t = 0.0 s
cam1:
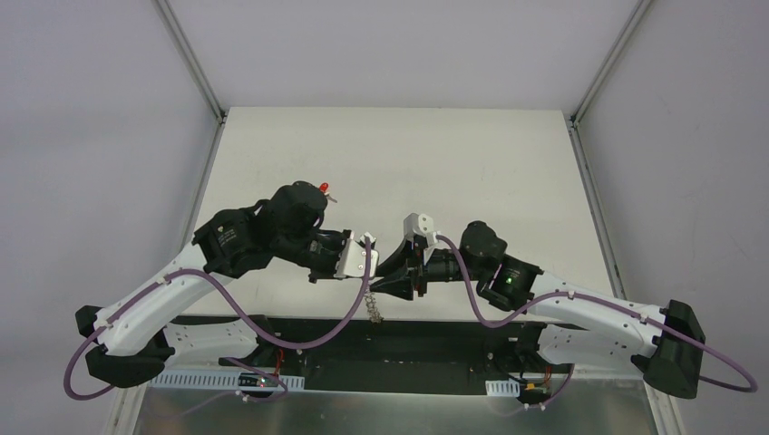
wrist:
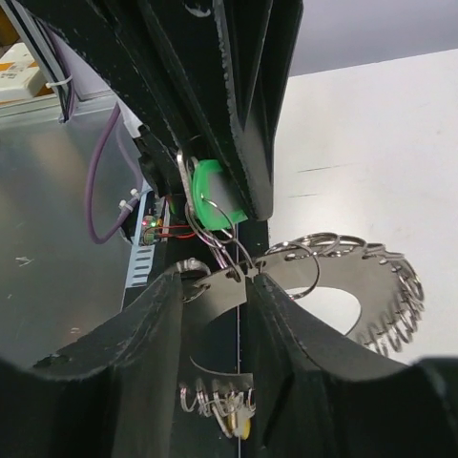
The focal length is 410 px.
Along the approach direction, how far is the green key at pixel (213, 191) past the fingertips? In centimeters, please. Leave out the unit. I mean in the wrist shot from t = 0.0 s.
1.2
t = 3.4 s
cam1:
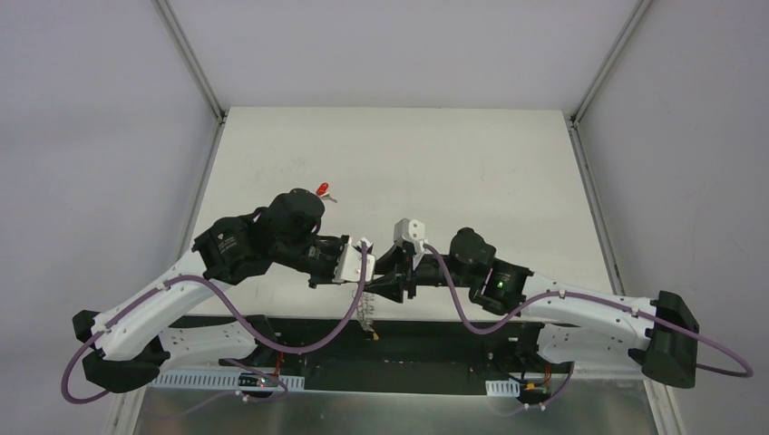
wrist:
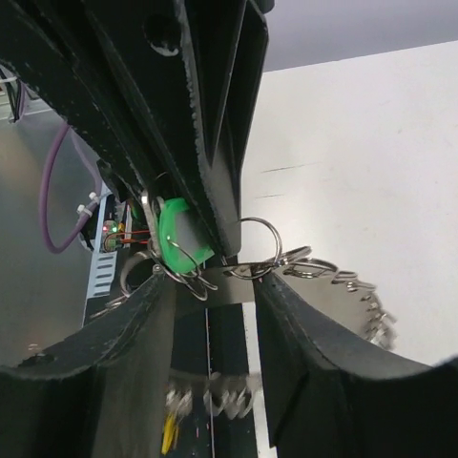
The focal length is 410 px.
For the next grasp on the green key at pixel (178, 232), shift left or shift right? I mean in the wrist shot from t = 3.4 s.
left
